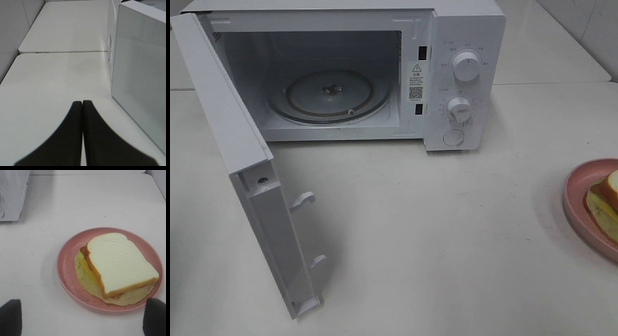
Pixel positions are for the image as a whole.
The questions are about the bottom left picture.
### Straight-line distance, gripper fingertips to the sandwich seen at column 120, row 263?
0.275 m

